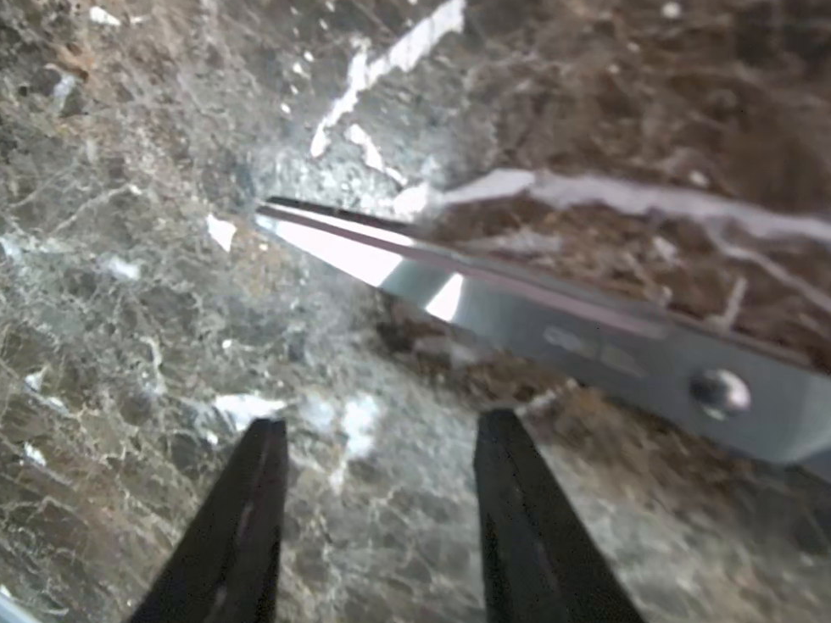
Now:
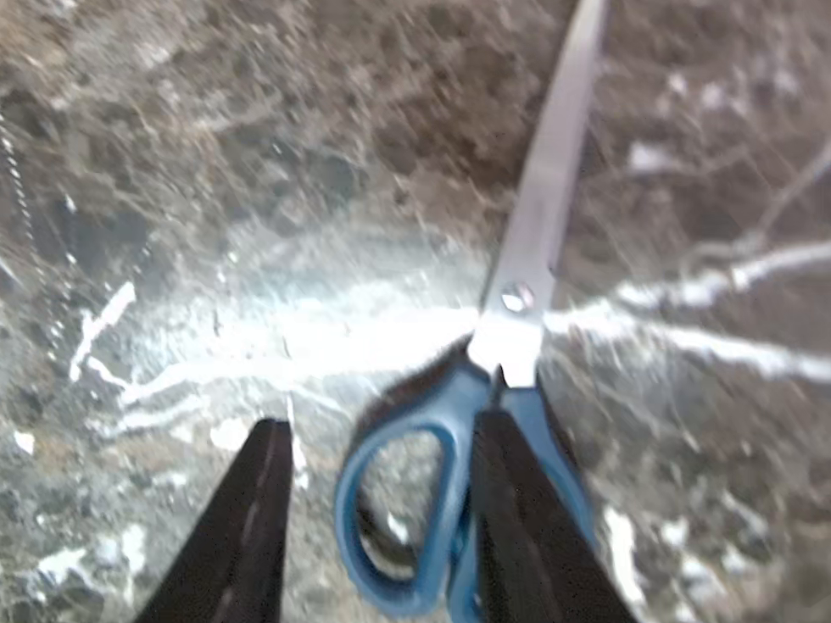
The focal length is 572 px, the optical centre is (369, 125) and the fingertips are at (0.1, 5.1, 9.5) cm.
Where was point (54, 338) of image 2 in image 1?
[292, 84]
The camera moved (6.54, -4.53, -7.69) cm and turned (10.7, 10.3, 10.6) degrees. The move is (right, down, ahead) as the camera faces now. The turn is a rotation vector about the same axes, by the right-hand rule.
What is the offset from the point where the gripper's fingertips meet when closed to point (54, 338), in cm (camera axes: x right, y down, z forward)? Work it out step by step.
Match in image 1: (292, 84)
Lens distortion: small
With the camera's turn undone = (292, 84) rotated by (-10.7, -10.3, -10.6) degrees = (186, 217)
Shift in x = 186 - 54 = 132 px
Pixels from centre = 186 - 369 = -183 px
Depth = (focal length * move right - pixels from centre * move ahead) / shift = (572 * 6.54 - (-183) * (-7.69)) / 132 = (3740.88 - 1407.27) / 132 = 2333.61 / 132 = 17.7 cm
Right of the camera: about -9.8 cm
Down from the camera: about 6.2 cm
Offset = (right, down, depth) - fingertips = (-9.8, 6.2, 17.7) - (0.1, 5.1, 9.5) = (-9.9, 1.1, 8.2) cm
Between the fingers? no
